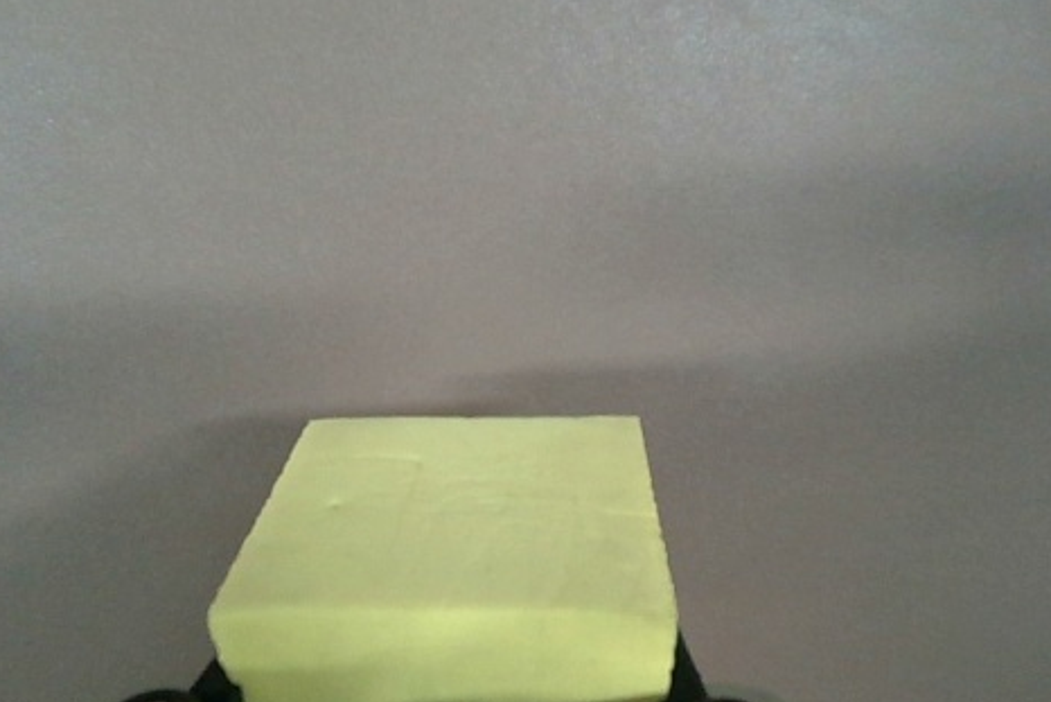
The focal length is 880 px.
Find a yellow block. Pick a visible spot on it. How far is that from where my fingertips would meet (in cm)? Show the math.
Where the fingertips would meet: at (466, 658), depth ≈ 16.4 cm
Yellow block: at (440, 617), depth ≈ 11.5 cm
Ahead = object depth - fingertip depth = 11.5 - 16.4 = -4.9 cm
Right of the fingertips ≈ 0.0 cm
Down from the fingertips ≈ -2.4 cm
Straight-line distance = sqrt(ahead^2 + right^2 + down^2) = sqrt((-4.9)^2 + 0.0^2 + (-2.4)^2) = 5.5 cm
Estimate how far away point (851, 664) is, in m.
0.259
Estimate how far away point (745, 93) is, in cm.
22.6
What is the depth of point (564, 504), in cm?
13.9
